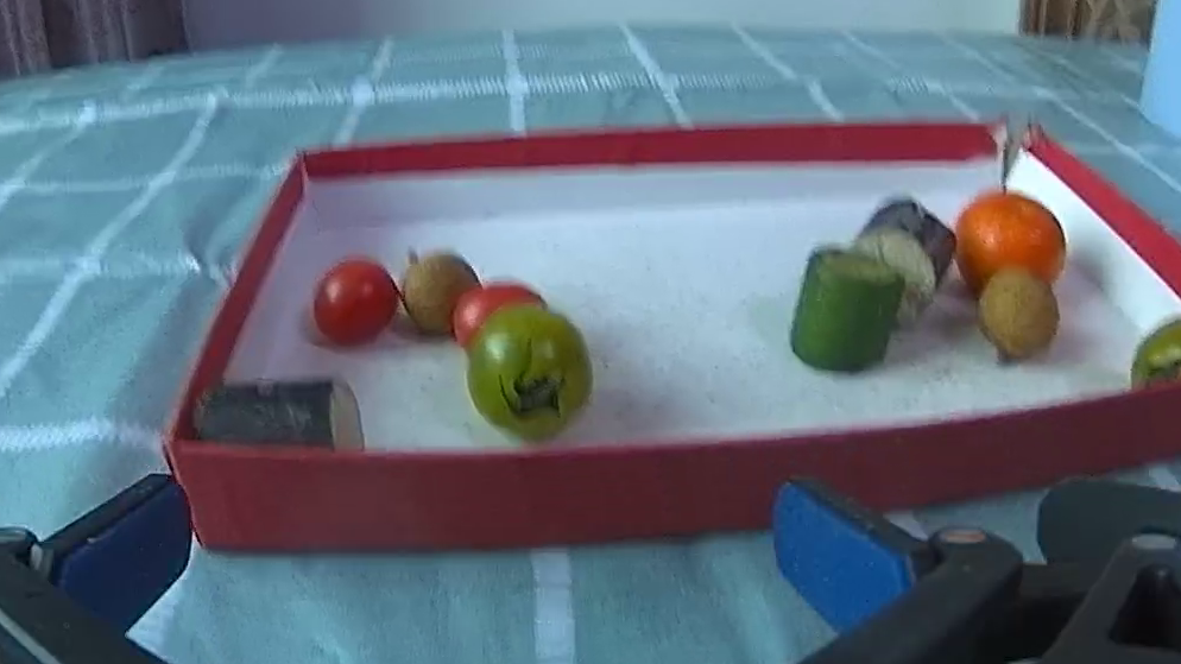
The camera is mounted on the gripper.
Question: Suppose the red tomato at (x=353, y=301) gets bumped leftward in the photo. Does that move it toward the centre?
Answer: no

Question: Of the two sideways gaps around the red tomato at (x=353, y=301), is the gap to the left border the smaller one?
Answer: yes

